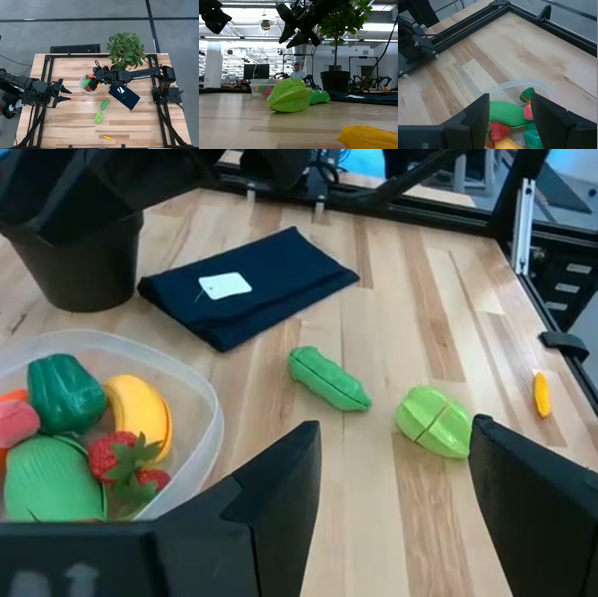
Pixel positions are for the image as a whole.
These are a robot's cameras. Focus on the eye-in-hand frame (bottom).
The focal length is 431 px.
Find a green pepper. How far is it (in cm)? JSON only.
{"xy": [64, 393], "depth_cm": 28.2}
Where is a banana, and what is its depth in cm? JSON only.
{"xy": [138, 413], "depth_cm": 30.2}
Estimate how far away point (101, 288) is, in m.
0.404
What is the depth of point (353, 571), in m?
0.289
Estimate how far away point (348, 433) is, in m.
0.373
